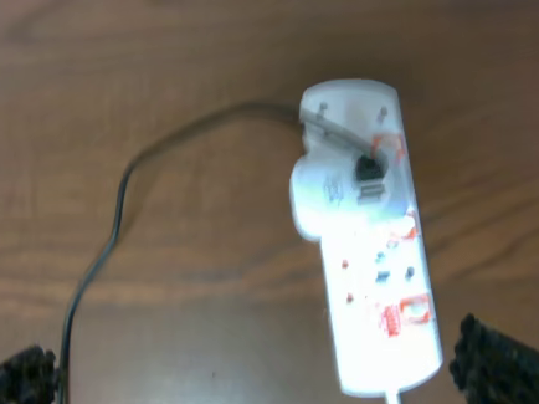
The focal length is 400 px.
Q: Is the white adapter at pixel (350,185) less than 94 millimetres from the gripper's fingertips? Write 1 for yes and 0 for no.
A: 0
